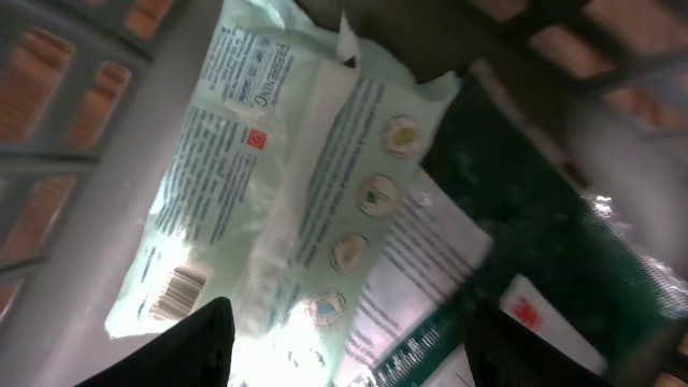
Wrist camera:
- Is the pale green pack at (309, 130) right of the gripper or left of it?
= left
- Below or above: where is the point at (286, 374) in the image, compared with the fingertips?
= below
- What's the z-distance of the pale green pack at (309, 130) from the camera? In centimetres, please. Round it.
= 11
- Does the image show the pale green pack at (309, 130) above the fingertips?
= yes
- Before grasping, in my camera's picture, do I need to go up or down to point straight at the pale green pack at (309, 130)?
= up
